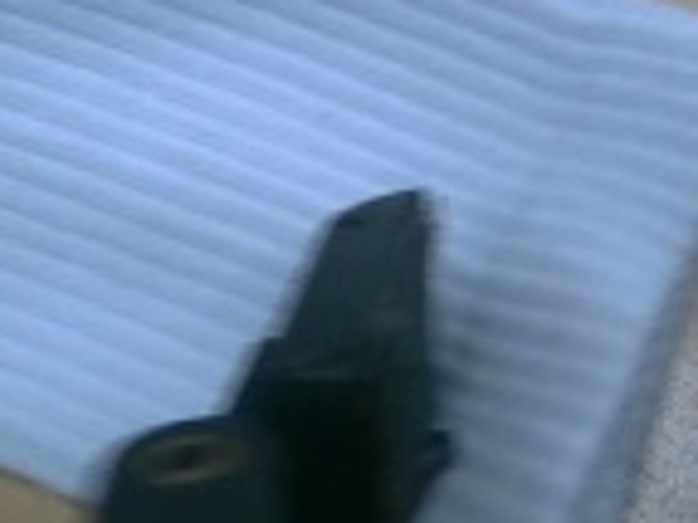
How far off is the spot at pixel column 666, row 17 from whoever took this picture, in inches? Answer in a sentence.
It's 4.4 inches away.
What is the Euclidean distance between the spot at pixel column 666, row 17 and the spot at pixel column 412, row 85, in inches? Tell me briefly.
Straight line: 1.2 inches.
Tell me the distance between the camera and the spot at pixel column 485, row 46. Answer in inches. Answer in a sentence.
That's 4.2 inches.
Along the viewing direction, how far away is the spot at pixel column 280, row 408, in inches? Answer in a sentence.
The depth is 2.8 inches.
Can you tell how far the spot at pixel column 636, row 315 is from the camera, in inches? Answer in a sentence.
It's about 4.3 inches away.
